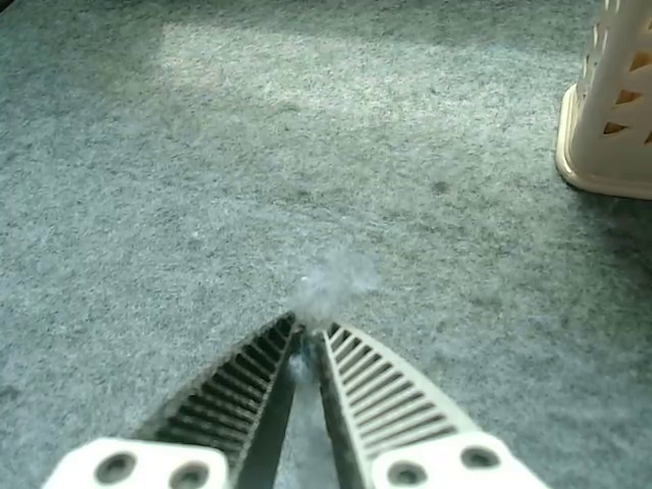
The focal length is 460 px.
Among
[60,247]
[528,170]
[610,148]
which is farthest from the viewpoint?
[60,247]

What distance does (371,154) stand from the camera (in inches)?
9.52

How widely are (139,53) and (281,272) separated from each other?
0.22 meters

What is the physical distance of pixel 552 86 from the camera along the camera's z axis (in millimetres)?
245

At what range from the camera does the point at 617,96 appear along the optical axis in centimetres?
17.1

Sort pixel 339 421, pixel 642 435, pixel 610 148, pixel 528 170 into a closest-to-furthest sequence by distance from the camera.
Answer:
1. pixel 339 421
2. pixel 642 435
3. pixel 610 148
4. pixel 528 170

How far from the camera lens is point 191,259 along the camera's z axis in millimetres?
227

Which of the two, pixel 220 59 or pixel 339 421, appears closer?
pixel 339 421

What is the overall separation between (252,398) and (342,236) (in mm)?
128

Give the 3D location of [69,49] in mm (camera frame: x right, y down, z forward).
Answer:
(-197, -150, 354)

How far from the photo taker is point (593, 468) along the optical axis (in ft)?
0.50

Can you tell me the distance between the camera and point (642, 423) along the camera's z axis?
15.6cm

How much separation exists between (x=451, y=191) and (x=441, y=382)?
0.300 ft

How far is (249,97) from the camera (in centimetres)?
28.5

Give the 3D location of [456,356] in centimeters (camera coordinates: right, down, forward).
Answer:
(5.1, 4.3, 17.9)

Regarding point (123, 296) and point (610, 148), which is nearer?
point (610, 148)

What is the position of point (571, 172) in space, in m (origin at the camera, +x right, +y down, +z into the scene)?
(0.111, -0.032, 0.209)

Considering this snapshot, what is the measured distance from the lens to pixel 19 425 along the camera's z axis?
19.5cm

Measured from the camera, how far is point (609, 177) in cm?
19.9

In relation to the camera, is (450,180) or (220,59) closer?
(450,180)

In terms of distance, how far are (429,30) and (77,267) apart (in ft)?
0.81

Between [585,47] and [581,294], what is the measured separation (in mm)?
155

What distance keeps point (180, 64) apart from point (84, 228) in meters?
0.14
